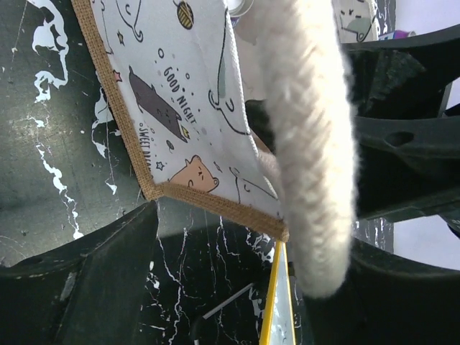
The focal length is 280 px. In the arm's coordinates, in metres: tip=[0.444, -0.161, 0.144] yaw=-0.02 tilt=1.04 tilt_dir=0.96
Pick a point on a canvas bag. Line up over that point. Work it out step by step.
Canvas bag: at (165, 57)
Where the gripper would land: (122, 188)
Gap right in the image ≈ -0.015 m, after correcting for the viewing angle (in raw pixels, the point is right of the landing spot)
Gap up in the image ≈ 0.083 m
Image right, in the arm's axes = (cos(yaw), sin(yaw)) = (cos(-0.02), sin(-0.02)) = (1.000, -0.020)
Image up, in the arm's axes = (-sin(yaw), cos(yaw)) = (0.020, 1.000)
Move = gap right × image right + gap up × image up = -0.015 × (1.000, -0.020) + 0.083 × (0.020, 1.000) = (-0.013, 0.083) m
Goal = tip + move = (0.444, -0.161) + (-0.013, 0.083) = (0.431, -0.078) m
Length of the move = √((-0.013)² + 0.083²) = 0.084 m
Lined up already (within 0.02 m)? 0.084 ≥ 0.02, so no
